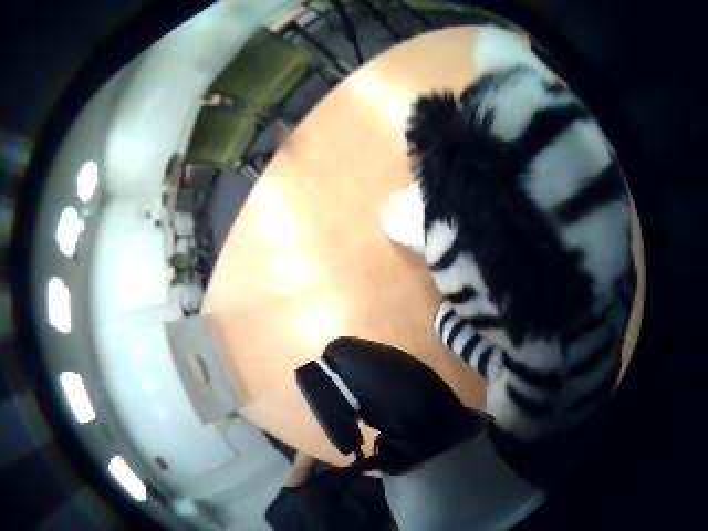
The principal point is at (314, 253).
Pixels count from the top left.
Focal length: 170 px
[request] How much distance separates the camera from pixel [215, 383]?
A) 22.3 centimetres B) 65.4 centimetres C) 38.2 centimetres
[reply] C
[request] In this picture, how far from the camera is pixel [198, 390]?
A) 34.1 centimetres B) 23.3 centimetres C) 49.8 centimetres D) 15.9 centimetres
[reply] A
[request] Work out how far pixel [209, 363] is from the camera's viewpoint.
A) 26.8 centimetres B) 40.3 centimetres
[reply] B
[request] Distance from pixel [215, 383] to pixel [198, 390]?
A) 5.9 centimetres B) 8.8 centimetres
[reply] A
